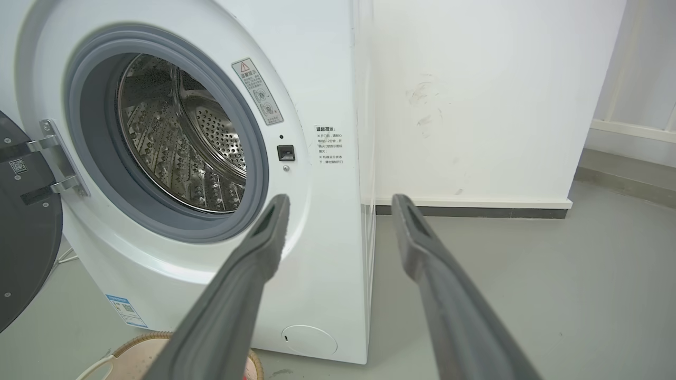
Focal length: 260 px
Depth of the surface at (x=397, y=347) from the viewer in mm? Return JSON.
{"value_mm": 581}
Depth reading at the surface at (x=469, y=301) in mm? Return JSON.
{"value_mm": 67}
which of the surface at (x=304, y=267) and the surface at (x=542, y=244) does the camera see from farther away
Return JSON.
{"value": "surface at (x=542, y=244)"}
How far off is the surface at (x=132, y=300) from whoever took this picture in mm? Return JSON.
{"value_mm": 571}
How much is the distance from the surface at (x=469, y=301) to the surface at (x=304, y=267) in mm? Return JSON.
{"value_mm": 378}
How far away from the viewer does the surface at (x=479, y=134) sit in mm? Return JSON.
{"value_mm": 842}
Along the viewing direction, how far away is the surface at (x=227, y=239) in mm? Return JSON.
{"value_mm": 454}
